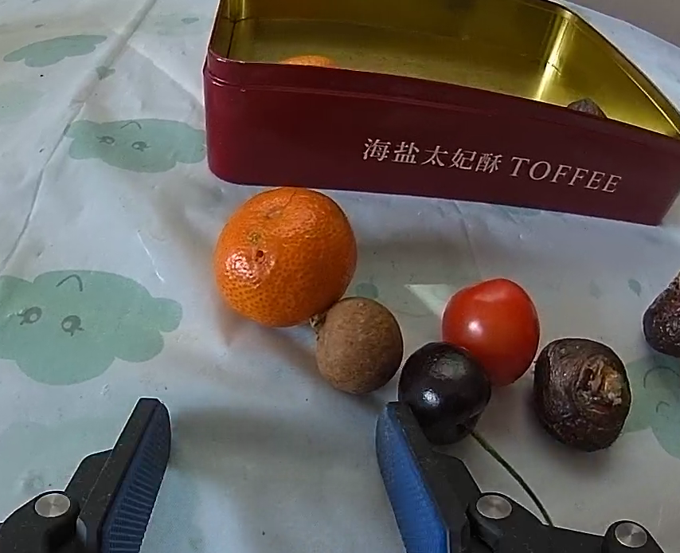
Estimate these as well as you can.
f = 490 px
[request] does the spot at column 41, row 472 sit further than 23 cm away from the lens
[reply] no
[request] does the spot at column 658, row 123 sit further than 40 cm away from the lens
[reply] no
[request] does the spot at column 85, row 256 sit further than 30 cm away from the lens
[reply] no
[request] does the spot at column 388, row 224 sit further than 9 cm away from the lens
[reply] yes
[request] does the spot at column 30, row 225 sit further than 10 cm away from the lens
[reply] yes
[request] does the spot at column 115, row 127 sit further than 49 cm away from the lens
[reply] no
